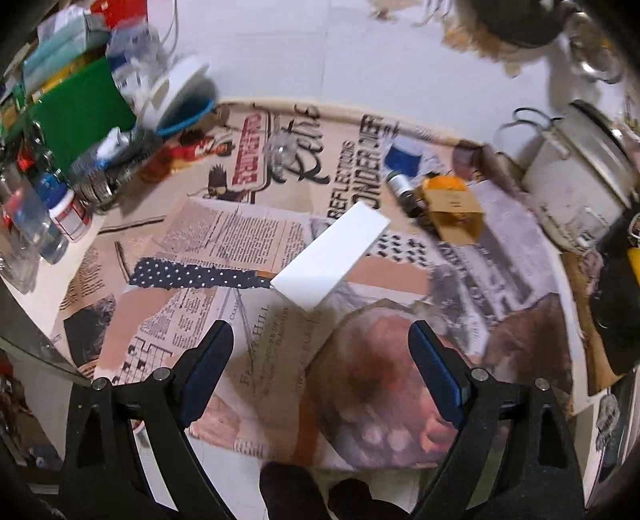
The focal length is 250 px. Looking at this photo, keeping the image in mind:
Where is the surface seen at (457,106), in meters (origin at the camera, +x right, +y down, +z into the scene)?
(0.284, -0.314, 0.382)

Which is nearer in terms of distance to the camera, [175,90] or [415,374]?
[415,374]

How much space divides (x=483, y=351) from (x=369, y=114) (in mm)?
458

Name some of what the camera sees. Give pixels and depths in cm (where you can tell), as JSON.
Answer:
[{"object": "smooth white box", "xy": [332, 256], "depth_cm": 25.4}, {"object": "matt printed newspaper cloth", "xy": [256, 236], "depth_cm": 28.0}, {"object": "green plastic bin", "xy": [76, 120]}]

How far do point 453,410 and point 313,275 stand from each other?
0.188m

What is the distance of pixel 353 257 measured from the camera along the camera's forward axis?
256 mm

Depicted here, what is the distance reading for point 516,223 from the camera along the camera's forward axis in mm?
352

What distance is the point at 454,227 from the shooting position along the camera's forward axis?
31.9 cm

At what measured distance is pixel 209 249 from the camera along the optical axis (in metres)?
0.266

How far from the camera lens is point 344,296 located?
0.248 metres

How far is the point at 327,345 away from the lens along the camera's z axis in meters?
0.218

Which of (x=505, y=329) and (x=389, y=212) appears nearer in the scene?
(x=505, y=329)

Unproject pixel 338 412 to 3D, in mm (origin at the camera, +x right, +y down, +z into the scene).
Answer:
(15, 135, 183)

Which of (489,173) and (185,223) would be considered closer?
(185,223)

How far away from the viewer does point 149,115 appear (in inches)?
11.38

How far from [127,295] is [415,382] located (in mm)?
327

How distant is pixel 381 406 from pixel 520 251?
338 millimetres

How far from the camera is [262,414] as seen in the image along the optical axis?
0.580 feet
